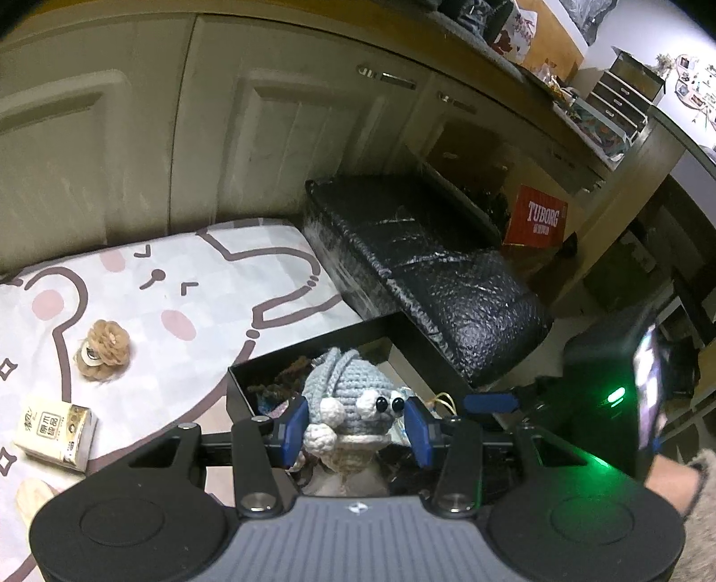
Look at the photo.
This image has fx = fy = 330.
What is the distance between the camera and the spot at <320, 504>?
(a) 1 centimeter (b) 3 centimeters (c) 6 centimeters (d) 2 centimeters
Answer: c
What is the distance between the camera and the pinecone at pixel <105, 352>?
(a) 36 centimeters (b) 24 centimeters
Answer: b
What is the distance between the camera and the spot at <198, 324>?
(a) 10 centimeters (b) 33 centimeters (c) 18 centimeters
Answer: b
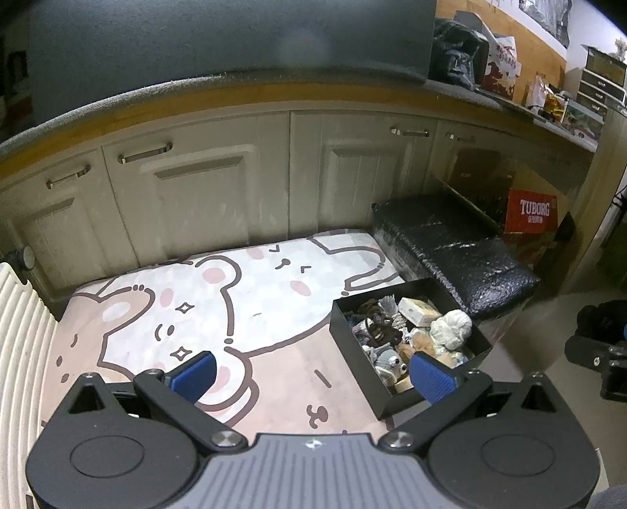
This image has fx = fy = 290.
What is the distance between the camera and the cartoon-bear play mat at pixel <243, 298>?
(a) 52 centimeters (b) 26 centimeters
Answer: a
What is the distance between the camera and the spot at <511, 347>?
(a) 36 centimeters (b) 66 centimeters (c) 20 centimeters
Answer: b
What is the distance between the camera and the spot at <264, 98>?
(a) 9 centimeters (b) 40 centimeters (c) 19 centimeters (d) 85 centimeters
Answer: b
